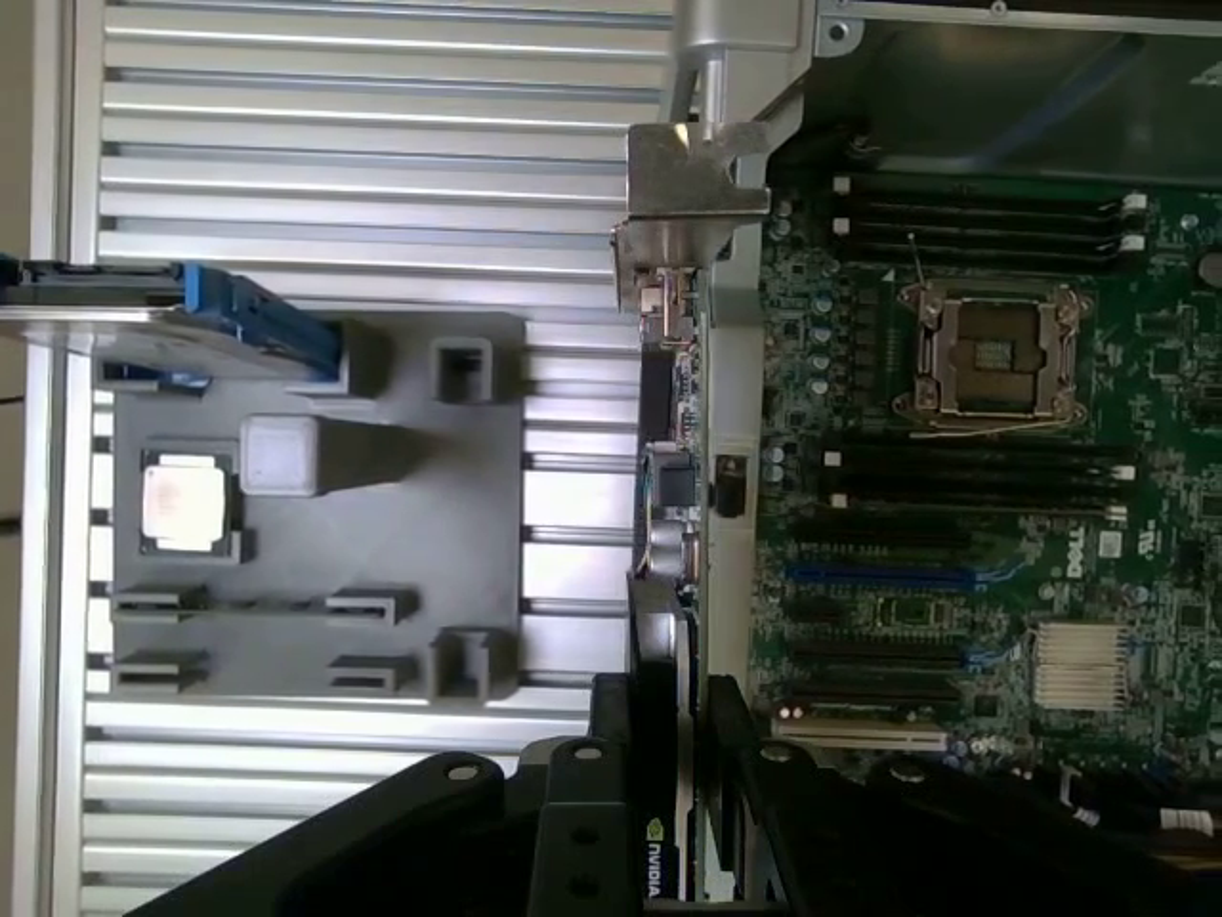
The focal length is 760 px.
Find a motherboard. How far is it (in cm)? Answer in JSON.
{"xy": [990, 516], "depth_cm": 38.6}
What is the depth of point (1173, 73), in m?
0.280
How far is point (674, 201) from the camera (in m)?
0.142
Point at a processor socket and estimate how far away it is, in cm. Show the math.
Position in the image: (995, 339)
Edge pixels: (917, 352), (1075, 358)
Apparent size = √((1075 − 917)² + (358 − 352)²) = 158 px
Actual size ≈ 8.2 cm
Distance from the camera = focal length × actual size ÷ apparent size = 760 × 8.2 ÷ 158 = 39.4 cm
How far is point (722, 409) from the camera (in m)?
0.236
